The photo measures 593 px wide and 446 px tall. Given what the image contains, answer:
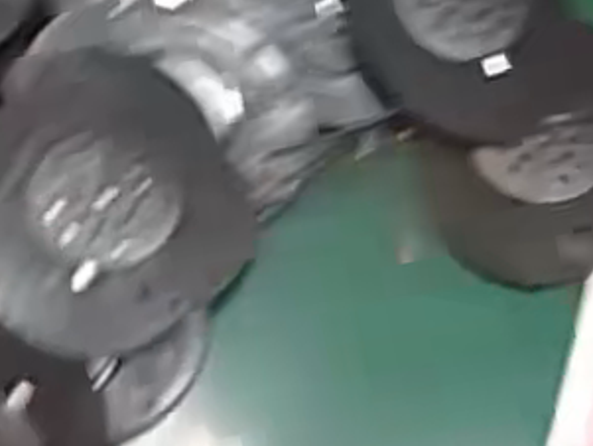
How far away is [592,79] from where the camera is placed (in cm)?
40.9

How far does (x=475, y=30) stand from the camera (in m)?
0.40

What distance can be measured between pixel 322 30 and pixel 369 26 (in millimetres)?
14

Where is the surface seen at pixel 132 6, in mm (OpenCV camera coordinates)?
(-49, -65, 395)

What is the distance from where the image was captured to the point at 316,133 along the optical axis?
0.39 m

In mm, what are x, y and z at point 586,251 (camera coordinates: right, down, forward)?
(88, 9, 406)

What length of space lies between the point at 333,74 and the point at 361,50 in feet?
0.04

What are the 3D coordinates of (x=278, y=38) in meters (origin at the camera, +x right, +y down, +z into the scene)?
(-0.006, -0.055, 0.395)

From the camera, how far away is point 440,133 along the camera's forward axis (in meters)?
0.40

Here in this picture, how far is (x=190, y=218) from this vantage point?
0.38 meters

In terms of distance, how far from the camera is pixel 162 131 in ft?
1.24

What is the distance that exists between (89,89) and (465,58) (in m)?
0.11

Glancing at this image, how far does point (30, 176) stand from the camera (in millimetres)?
367

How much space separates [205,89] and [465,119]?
3.13 inches

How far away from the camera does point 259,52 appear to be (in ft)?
1.29

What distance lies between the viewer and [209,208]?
0.38 m

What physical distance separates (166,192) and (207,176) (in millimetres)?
16

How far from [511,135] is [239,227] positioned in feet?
0.29
